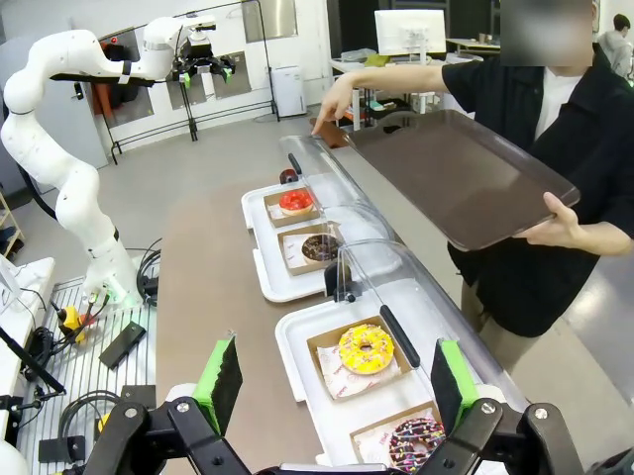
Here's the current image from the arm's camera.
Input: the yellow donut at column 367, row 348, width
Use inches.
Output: Approximately 3.6 inches
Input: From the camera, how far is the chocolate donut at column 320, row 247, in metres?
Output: Approximately 0.797 metres
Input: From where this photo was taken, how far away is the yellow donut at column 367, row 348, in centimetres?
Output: Approximately 60.3 centimetres
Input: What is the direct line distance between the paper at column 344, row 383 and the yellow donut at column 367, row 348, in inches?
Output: Approximately 2.9 inches
